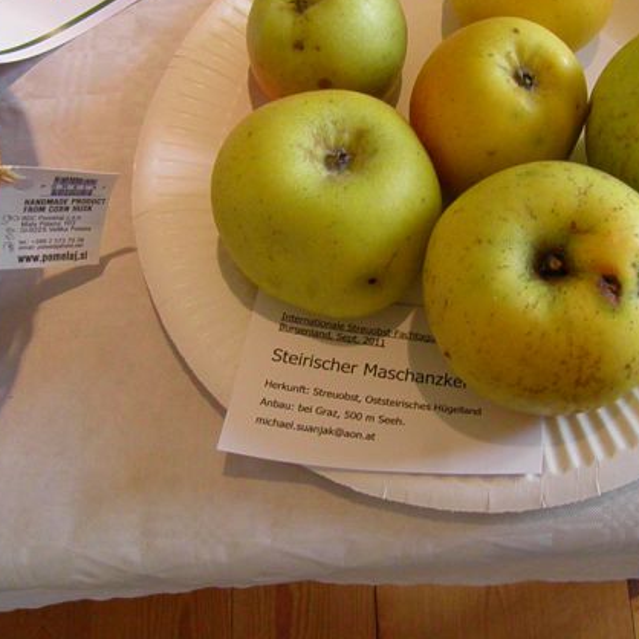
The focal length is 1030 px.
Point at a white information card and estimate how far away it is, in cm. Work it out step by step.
Location: (366, 398)
Endpoints: (240, 367), (540, 441)
Size in pixels = √((540 - 240)² + (441 - 367)²) = 309 px
Physical size ≈ 10.1 cm
Depth = focal length × physical size / size in pixels = 1030 × 10.1 / 309 = 33.7 cm
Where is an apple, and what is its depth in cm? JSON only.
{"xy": [551, 286], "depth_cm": 30.2}
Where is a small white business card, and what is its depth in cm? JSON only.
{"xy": [49, 217], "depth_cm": 35.1}
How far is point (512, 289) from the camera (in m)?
0.30
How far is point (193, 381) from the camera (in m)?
0.35
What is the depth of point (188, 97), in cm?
39.1
